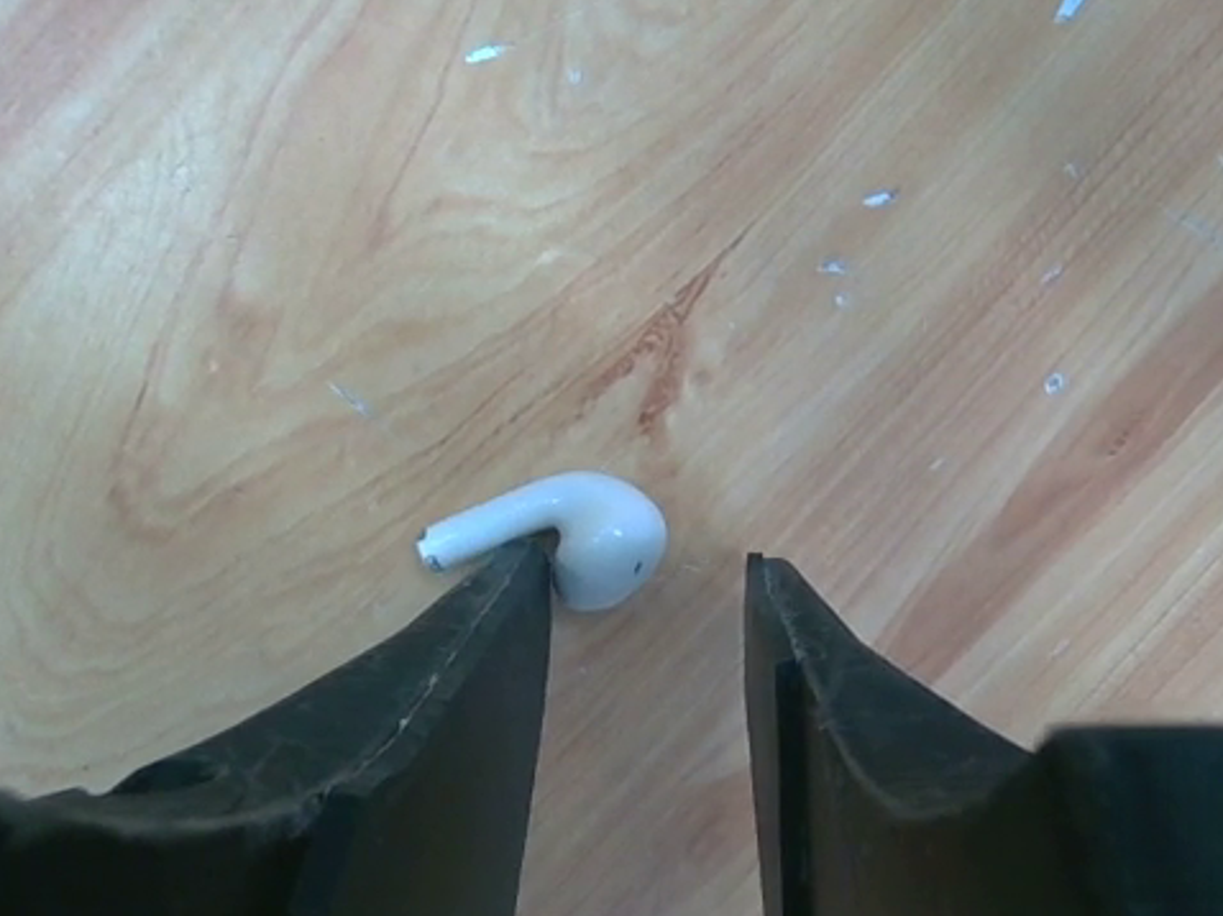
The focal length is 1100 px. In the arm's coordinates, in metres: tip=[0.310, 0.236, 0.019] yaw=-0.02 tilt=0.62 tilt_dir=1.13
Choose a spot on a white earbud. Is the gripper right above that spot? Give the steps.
White earbud: at (594, 507)
Where the gripper would land: (636, 575)
Error right in the picture ≈ -0.005 m
Error up in the picture ≈ 0.010 m
Picture right, in the arm's axes = (cos(yaw), sin(yaw)) = (cos(-0.02), sin(-0.02)) = (1.000, -0.020)
Picture up, in the arm's axes = (-sin(yaw), cos(yaw)) = (0.020, 1.000)
Move = error right · picture right + error up · picture up = -0.005 · (1.000, -0.020) + 0.010 · (0.020, 1.000) = (-0.005, 0.010) m
New position = tip + move = (0.310, 0.236) + (-0.005, 0.010) = (0.305, 0.246) m
Distance to move = √((-0.005)² + 0.010²) = 0.011 m
Lined up (within 0.02 m)? 0.011 < 0.02, so yes
